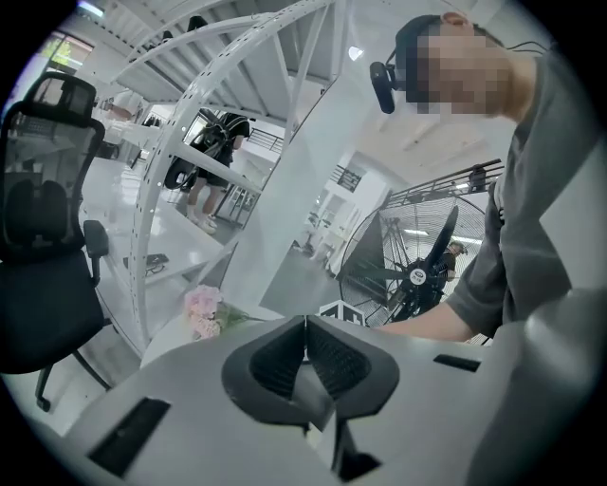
Seen from the camera, pixel (308, 136) lies at a depth of 22.2 inches.
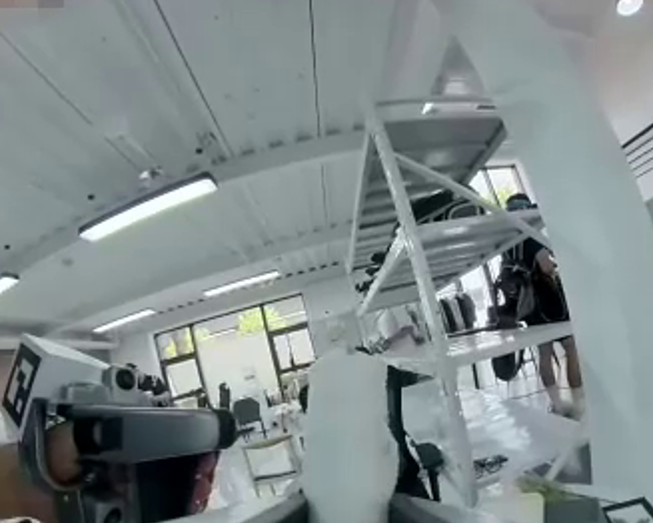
Seen from the camera, pixel (426, 86) lies at a depth of 93.2 inches.
